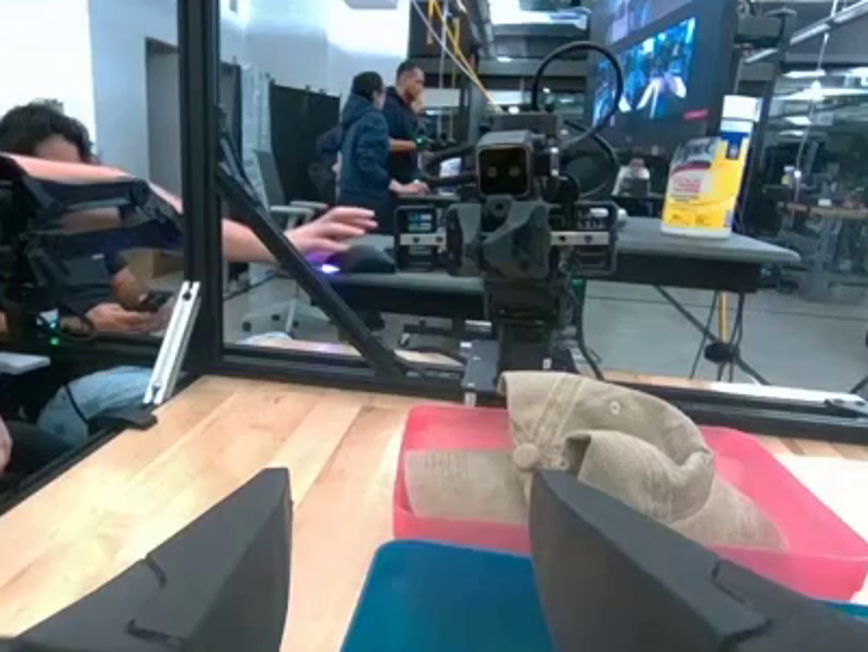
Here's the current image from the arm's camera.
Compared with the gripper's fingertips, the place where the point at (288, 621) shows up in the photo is lower.
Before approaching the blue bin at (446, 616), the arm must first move 0.038 meters to the right and 0.189 meters down.
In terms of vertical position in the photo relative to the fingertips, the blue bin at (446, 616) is further down.
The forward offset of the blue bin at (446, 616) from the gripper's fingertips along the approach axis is 0.202 meters.
